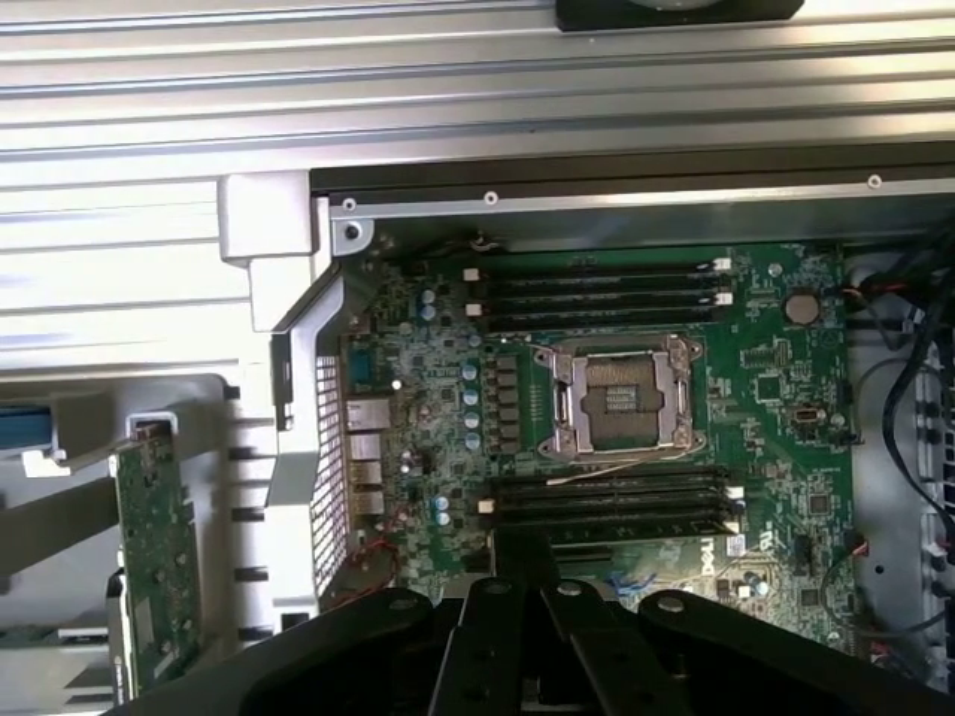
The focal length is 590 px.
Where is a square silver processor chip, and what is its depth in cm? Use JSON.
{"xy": [621, 388], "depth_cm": 35.7}
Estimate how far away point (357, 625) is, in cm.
9.9
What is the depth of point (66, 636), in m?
0.352
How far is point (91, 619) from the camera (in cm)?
36.0
